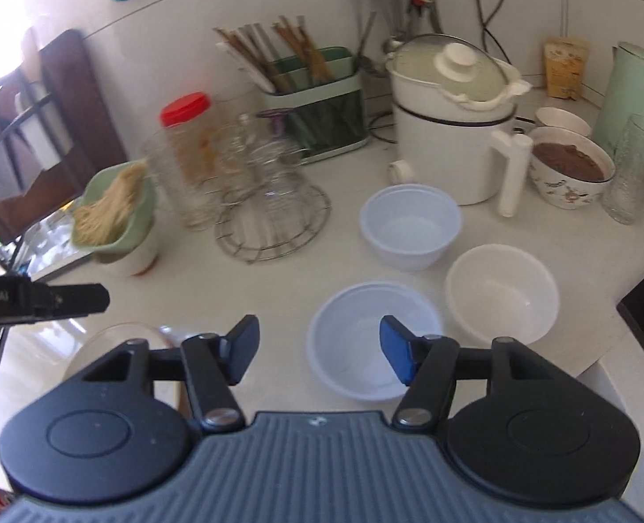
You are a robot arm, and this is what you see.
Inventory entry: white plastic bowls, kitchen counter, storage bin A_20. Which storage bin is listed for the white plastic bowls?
Bin A_20
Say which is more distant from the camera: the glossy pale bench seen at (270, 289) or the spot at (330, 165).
spot at (330, 165)
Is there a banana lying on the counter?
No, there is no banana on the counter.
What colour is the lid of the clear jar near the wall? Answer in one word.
Red
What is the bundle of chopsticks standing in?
A green holder
